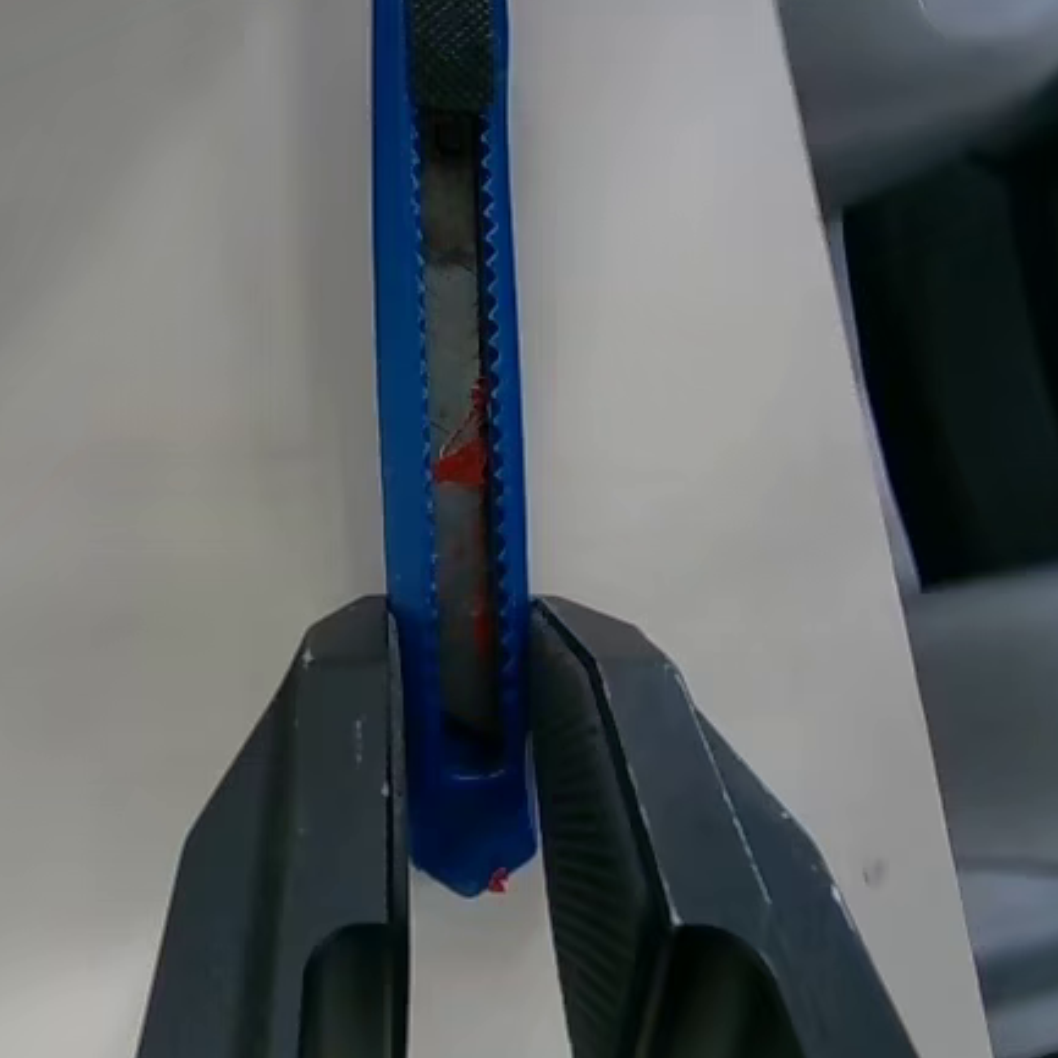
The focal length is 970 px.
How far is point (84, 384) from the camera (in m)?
0.11
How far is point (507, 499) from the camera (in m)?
0.10
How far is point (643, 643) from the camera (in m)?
0.08
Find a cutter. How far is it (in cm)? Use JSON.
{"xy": [450, 409], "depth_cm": 10.0}
